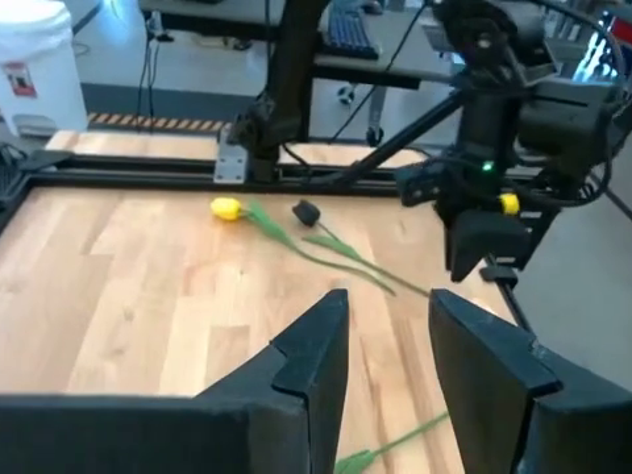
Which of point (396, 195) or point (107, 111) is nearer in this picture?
point (396, 195)

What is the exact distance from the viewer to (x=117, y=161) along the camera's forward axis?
0.777 meters

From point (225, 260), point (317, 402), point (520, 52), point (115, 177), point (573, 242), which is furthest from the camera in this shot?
point (573, 242)

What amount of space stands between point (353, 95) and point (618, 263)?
1.932m

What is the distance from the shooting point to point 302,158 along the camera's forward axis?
86.2 centimetres

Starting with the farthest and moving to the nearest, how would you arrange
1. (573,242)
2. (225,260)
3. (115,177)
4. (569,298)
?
(573,242), (569,298), (115,177), (225,260)

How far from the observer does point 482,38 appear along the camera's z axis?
0.357 metres

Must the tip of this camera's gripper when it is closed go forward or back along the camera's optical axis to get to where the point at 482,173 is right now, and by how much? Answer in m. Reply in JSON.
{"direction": "forward", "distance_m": 0.293}

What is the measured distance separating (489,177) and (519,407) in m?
0.376

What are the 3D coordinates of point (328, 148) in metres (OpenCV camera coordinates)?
(0.028, -0.187, 0.905)

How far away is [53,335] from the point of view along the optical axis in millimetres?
523

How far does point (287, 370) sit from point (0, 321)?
0.597m

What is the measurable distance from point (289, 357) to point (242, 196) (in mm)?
708

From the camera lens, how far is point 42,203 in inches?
27.60

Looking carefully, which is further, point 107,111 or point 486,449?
point 107,111

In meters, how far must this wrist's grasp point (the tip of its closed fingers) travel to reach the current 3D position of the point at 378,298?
0.509

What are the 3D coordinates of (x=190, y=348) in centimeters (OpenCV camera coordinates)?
(-14.9, 13.4, 52.4)

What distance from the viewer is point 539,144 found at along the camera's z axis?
366 mm

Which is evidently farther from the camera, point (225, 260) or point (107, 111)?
point (107, 111)

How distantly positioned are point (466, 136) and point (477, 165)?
0.031 m

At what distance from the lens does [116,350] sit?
20.24 inches

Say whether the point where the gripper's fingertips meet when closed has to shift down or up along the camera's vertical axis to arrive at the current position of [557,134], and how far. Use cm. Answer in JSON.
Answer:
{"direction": "up", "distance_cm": 10.8}

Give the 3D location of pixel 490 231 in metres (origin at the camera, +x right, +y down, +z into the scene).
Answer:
(0.156, -0.005, 0.370)

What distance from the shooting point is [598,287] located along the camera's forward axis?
1.896 meters

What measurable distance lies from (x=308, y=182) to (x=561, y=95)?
0.482 meters

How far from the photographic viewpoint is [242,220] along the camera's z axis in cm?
71.2

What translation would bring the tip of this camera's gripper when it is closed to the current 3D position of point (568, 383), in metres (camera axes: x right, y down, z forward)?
(0.017, 0.001, -0.050)
